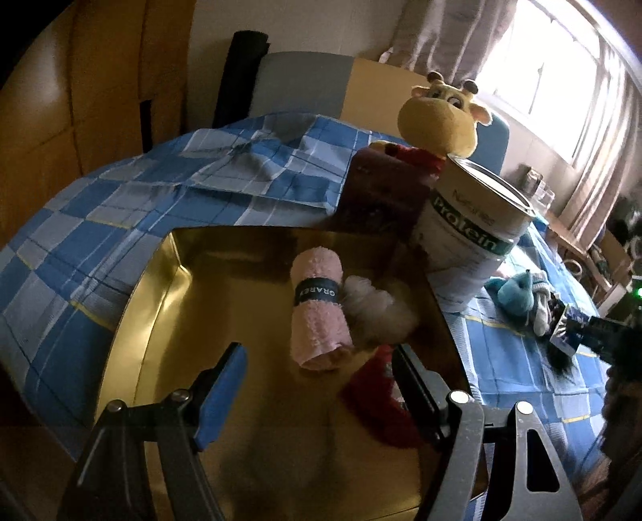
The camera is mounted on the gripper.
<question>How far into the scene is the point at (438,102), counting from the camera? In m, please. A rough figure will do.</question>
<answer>0.21 m</answer>
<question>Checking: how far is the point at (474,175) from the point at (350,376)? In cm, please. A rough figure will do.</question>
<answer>22 cm</answer>
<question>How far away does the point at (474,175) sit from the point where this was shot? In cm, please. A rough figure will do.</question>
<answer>19 cm</answer>
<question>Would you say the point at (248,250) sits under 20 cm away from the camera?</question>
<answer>nope</answer>
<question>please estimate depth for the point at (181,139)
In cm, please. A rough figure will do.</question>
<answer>56 cm</answer>
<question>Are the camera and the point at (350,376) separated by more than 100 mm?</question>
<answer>yep</answer>
